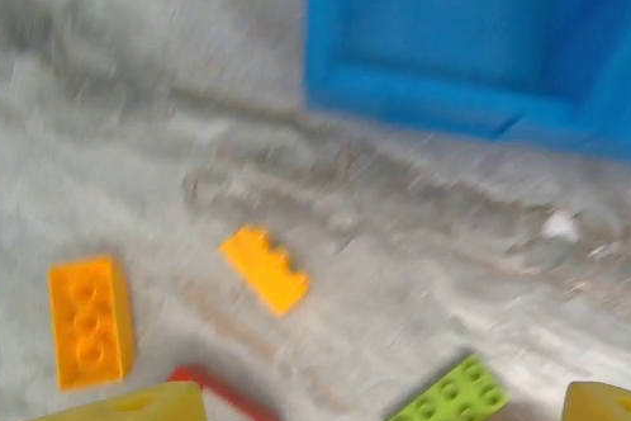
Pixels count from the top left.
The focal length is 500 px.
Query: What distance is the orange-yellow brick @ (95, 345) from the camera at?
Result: 250 millimetres
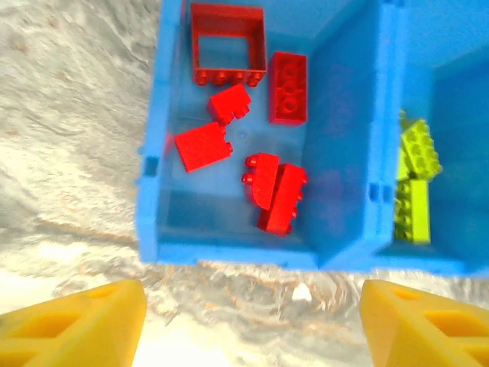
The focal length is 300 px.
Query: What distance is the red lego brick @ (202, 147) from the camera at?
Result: 248 millimetres
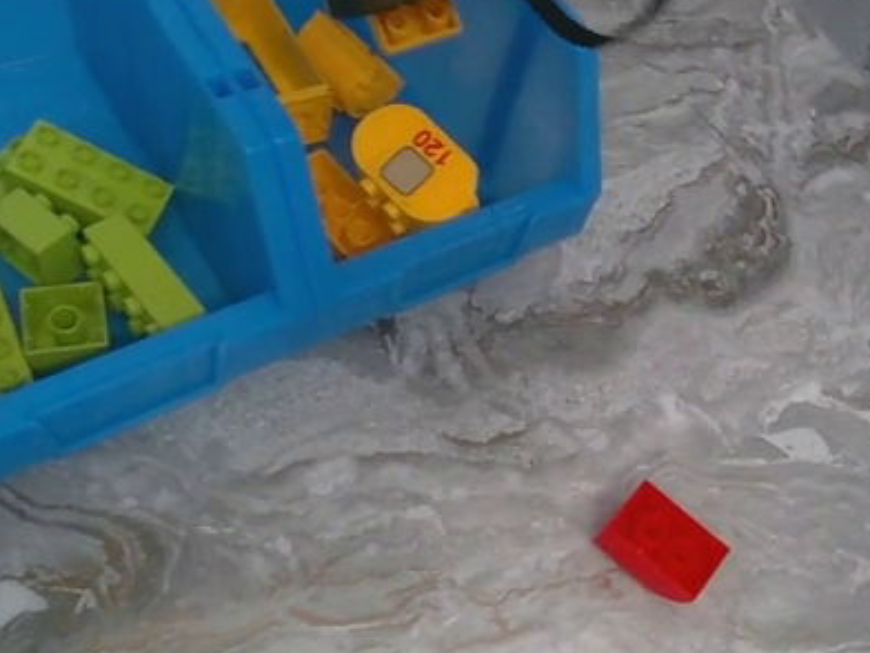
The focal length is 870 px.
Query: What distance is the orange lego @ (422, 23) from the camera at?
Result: 318 millimetres
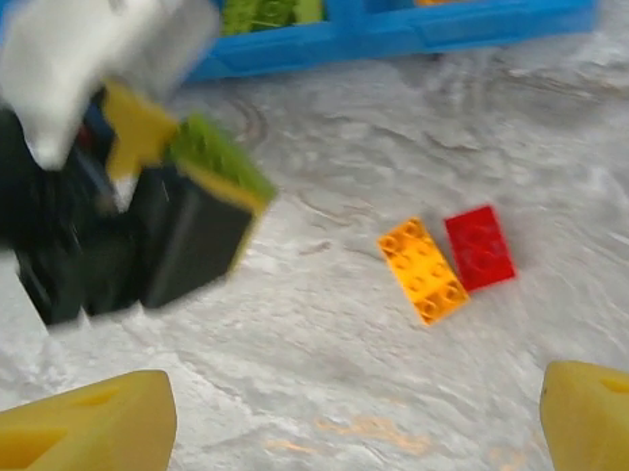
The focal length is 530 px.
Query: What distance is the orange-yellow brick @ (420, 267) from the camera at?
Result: 329 millimetres
